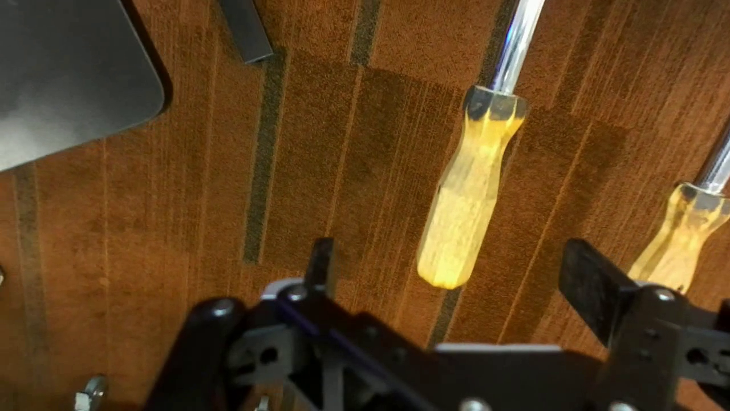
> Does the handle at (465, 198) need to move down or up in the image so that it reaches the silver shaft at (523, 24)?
up
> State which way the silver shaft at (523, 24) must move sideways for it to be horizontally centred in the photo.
left
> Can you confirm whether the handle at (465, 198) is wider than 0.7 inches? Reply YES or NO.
YES.
